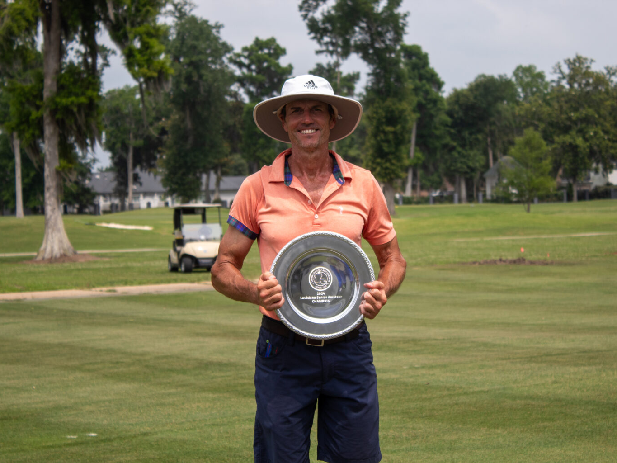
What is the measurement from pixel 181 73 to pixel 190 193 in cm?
1293

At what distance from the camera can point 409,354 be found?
852cm

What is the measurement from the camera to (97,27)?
2790cm

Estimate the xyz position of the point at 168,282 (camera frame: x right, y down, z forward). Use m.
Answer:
(-3.70, 1.35, 18.82)

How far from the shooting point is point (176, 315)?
12.7 m

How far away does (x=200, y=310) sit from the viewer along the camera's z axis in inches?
524

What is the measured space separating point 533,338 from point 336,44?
5740 centimetres

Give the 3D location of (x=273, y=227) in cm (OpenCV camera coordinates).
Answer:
(-16, -2, 325)

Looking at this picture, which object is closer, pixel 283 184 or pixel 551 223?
pixel 283 184

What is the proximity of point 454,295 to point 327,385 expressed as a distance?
1208 cm

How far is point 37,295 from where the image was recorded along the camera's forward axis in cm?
1595

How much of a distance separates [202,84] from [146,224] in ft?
72.1

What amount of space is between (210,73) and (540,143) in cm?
3487

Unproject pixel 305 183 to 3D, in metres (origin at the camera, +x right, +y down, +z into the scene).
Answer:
(-0.01, -0.23, 3.37)

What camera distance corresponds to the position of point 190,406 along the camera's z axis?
638 centimetres

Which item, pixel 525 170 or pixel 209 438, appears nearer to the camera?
pixel 209 438

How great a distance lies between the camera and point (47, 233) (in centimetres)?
2796

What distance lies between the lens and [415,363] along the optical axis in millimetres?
7972

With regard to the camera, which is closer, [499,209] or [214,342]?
[214,342]

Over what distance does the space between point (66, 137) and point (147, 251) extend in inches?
301

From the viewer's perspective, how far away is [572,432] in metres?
5.37

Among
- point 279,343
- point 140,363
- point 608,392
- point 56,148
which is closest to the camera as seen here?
point 279,343

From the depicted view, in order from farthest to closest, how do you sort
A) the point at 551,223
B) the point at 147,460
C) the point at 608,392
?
the point at 551,223, the point at 608,392, the point at 147,460
